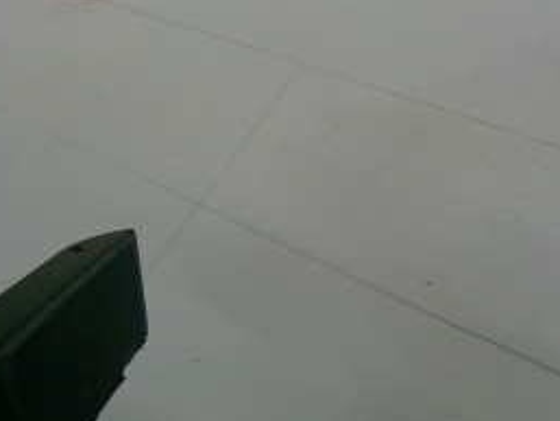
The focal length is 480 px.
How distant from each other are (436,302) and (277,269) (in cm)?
6.5

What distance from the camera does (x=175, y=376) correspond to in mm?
183

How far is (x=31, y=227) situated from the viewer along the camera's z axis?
0.23m

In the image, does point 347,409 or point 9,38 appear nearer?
point 347,409

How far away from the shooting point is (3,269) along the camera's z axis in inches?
8.82

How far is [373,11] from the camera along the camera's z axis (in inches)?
10.10

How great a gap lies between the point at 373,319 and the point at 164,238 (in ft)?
0.32

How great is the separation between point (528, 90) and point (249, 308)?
16.1cm

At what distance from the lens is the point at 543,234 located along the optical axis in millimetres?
177

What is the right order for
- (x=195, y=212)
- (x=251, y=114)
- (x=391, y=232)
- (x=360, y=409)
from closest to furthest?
1. (x=360, y=409)
2. (x=391, y=232)
3. (x=195, y=212)
4. (x=251, y=114)

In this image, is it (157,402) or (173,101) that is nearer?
(157,402)

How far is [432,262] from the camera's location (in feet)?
0.60

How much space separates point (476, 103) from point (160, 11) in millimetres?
192

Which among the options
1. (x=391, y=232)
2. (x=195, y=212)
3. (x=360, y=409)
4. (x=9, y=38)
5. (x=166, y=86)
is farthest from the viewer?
(x=9, y=38)

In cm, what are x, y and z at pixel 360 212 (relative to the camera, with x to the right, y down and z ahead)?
(3.5, 0.1, 19.9)

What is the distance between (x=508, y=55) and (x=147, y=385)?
220 mm

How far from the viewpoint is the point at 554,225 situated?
0.18 m

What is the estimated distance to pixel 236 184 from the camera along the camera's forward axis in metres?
0.22

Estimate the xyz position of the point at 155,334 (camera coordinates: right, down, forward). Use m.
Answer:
(-0.049, 0.049, 0.193)

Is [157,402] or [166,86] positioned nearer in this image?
[157,402]

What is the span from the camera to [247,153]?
0.744 ft

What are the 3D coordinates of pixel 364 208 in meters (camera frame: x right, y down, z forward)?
(0.037, -0.001, 0.200)

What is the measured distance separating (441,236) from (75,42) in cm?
23.8
